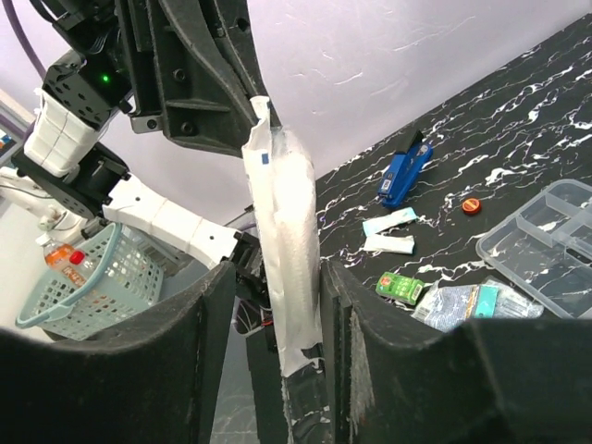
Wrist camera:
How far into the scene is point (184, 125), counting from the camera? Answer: 21.4 centimetres
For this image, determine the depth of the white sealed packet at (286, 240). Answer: 13.2 centimetres
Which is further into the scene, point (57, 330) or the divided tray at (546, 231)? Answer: Point (57, 330)
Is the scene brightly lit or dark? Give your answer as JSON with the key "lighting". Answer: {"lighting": "brightly lit"}
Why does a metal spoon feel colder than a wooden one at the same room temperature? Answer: Metal conducts heat away from your hand faster than wood does.
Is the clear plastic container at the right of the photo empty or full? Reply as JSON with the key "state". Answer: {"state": "empty"}
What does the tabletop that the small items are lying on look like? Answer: Black with white marble-like veins
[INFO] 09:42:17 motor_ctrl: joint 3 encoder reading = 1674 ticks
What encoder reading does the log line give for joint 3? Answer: 1674 ticks
